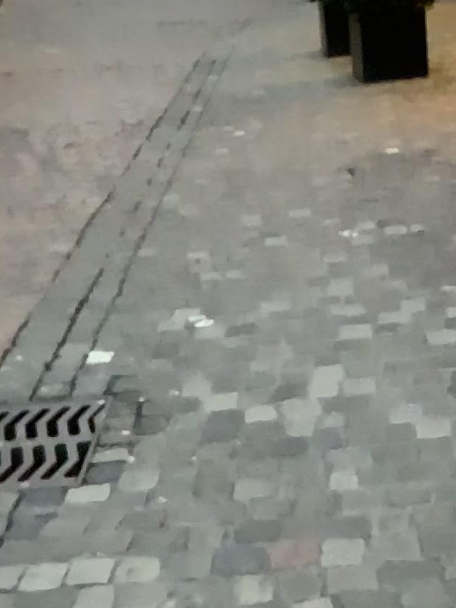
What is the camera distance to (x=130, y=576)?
2424mm

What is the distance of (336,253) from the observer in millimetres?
4314

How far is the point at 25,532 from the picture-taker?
2648 mm

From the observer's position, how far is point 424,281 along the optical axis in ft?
12.9

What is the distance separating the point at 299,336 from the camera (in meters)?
3.57

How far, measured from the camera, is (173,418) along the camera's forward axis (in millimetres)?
3129

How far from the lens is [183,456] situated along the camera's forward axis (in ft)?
9.55
